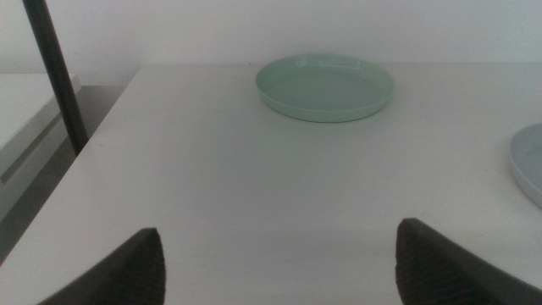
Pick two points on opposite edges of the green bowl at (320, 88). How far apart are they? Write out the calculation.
True size: about 18.2 cm
Edge pixels: (256, 84), (391, 91)
Apparent size = sqrt((391 - 256)^2 + (91 - 84)^2) = 135 px
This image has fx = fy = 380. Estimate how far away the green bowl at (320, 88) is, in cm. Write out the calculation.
Distance from the camera = focal length * true size / apparent size = 380 * 18.2 / 135 = 51.2 cm
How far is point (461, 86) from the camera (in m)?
0.549
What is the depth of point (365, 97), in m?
0.516
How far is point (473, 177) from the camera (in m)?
0.373
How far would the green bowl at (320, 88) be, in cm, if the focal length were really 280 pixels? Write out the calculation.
Distance from the camera = focal length * true size / apparent size = 280 * 18.2 / 135 = 37.7 cm
